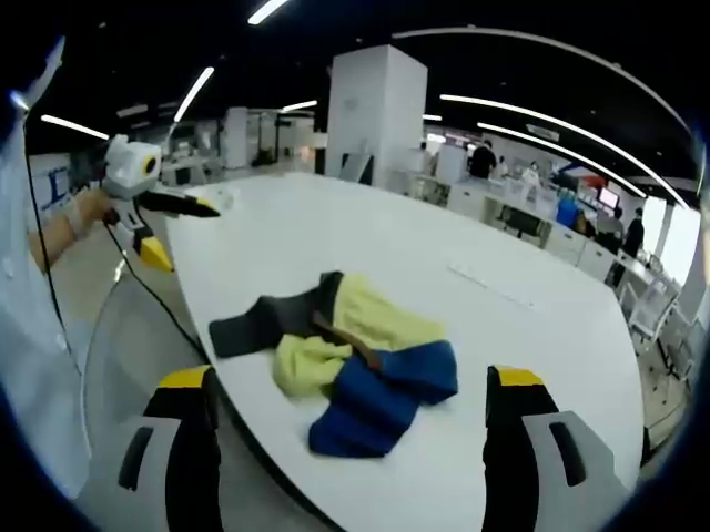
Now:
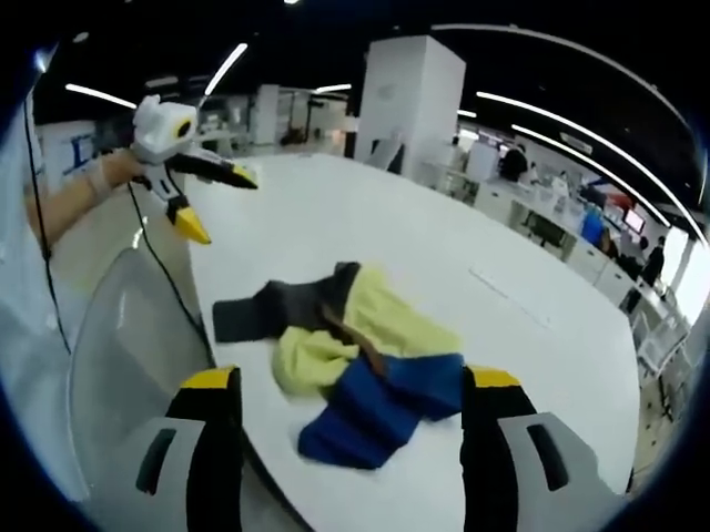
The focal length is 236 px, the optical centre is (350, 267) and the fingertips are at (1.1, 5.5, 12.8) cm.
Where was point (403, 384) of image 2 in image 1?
[397, 374]
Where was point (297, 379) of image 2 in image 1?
[298, 382]
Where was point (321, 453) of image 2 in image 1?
[331, 448]
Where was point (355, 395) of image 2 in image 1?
[354, 390]
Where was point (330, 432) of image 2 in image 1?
[336, 427]
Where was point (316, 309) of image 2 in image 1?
[308, 318]
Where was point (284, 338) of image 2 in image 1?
[281, 347]
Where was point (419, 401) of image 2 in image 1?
[415, 388]
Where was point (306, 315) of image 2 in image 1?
[299, 324]
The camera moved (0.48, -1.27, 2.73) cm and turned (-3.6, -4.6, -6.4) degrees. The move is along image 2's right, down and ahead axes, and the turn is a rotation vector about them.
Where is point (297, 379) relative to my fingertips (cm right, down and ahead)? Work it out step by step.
Same point in image 1: (298, 382)
Lens distortion: small
Corrected for the turn = (298, 382) rotated by (3.6, 4.6, 6.4) degrees = (308, 357)
Parallax in y = 357 − 379 = -22 px
Pixels from centre = 357 − 267 = 90 px
Depth = (focal length × move down − pixels from centre × move ahead) ÷ parallax = (236 × (-1.27) − 90 × 2.73) ÷ (-22) = (-299.72 − 245.7) ÷ (-22) = -545.42 ÷ (-22) = 24.8 cm
Right of the camera ≈ -6.1 cm
Down from the camera ≈ 13.2 cm
From the fingertips = (right, down, depth) − fingertips = (-6.1, 13.2, 24.8) − (1.1, 5.5, 12.8) = (-7.2, 7.7, 12.0) cm
Between the fingers? no
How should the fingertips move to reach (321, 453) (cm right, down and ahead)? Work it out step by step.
Same point in image 1: (331, 448)
Lens distortion: too large to triangulate
Estimated depth ≈ 18.7 cm
Right of the camera ≈ -3.1 cm
Down from the camera ≈ 19.5 cm
From the fingertips = (right, down, depth) − fingertips = (-3.1, 19.5, 18.7) − (1.1, 5.5, 12.8) = (-4.2, 14.0, 5.9) cm
Between the fingers? no
